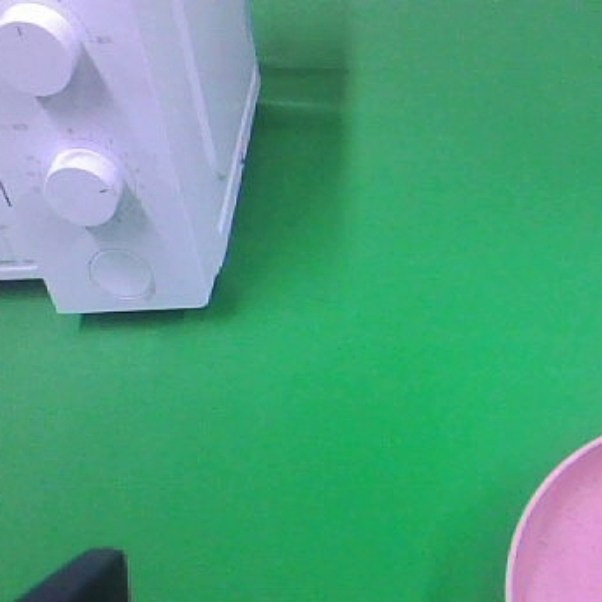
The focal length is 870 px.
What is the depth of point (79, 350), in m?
0.51
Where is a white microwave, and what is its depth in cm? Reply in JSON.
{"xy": [56, 140], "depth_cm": 43.6}
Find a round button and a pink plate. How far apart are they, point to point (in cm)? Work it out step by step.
Round button: at (84, 182), depth: about 43.7 cm
Pink plate: at (597, 524), depth: about 40.9 cm
Offset across the image: about 29.9 cm
Depth offset = 43.7 - 40.9 = 2.8 cm
Total distance = sqrt(offset across the image^2 + depth offset^2) = sqrt(29.9^2 + 2.8^2) = 30.0 cm
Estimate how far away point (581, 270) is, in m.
0.54
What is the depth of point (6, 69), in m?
0.40
